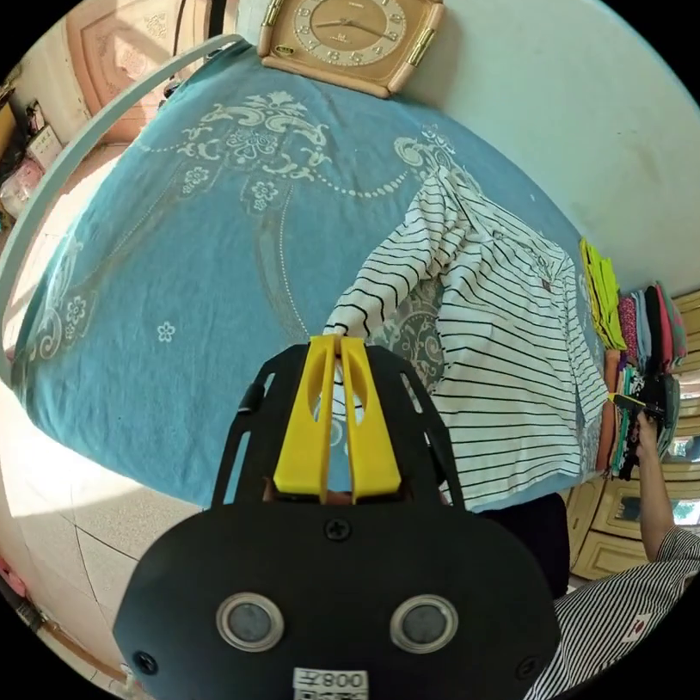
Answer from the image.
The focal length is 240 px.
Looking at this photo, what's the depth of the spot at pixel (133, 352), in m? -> About 0.33 m
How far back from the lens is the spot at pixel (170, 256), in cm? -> About 36 cm
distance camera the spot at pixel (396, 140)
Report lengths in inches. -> About 23 in
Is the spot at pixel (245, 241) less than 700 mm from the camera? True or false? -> True
